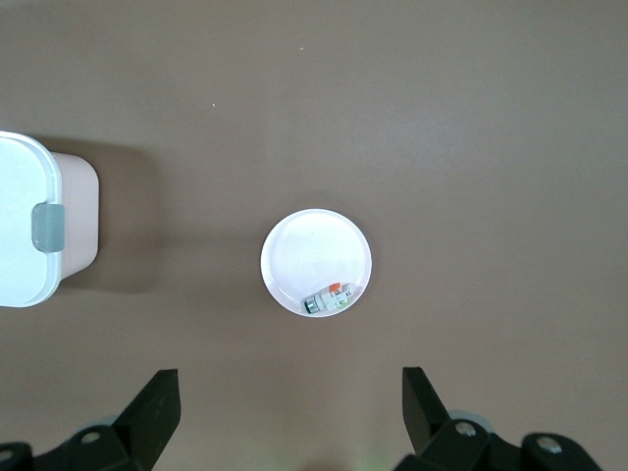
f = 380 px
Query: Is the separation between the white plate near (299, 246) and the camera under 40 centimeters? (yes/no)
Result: No
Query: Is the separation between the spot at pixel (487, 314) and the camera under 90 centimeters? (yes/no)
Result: Yes
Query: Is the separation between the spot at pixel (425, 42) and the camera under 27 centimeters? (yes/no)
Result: No
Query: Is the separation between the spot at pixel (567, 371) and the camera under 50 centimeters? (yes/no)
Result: No
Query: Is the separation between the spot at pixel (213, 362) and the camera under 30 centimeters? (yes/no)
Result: No
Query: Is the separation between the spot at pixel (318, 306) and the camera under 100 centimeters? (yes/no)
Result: Yes
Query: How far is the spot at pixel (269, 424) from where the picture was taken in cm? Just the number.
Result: 70.0
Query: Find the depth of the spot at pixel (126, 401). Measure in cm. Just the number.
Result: 70.7
